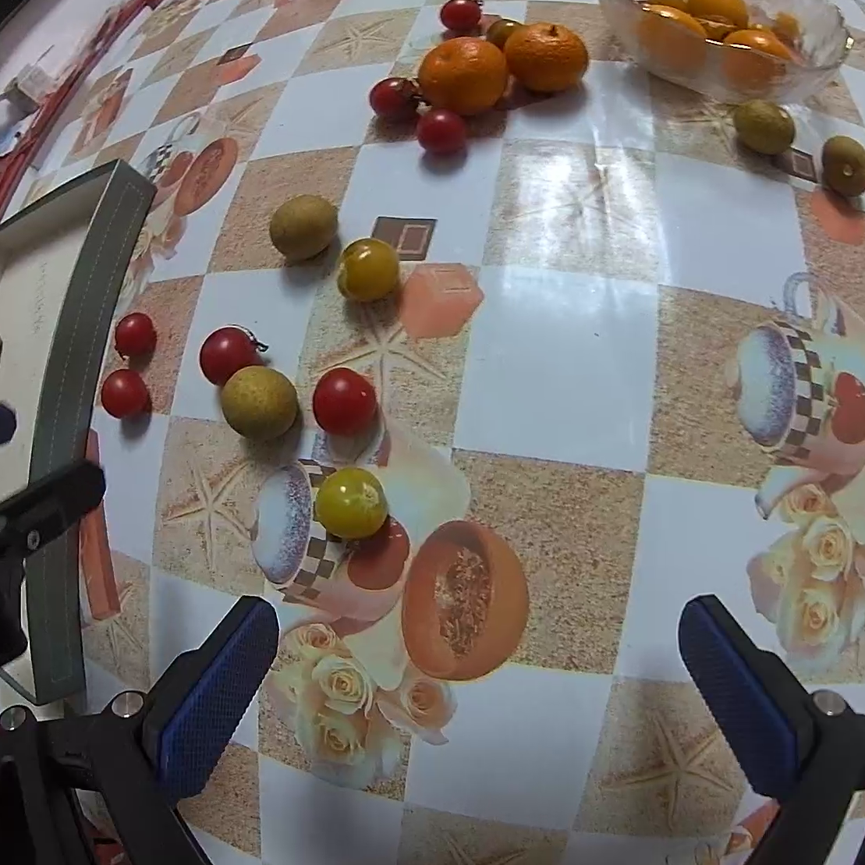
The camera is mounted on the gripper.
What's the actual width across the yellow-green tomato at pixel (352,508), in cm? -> The yellow-green tomato at pixel (352,508) is approximately 2.2 centimeters in width.
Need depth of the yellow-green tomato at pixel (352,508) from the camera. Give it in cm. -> The yellow-green tomato at pixel (352,508) lies at roughly 13.9 centimeters from the camera.
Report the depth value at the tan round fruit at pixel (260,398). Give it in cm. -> The estimated depth of the tan round fruit at pixel (260,398) from the camera is 14.3 centimeters.
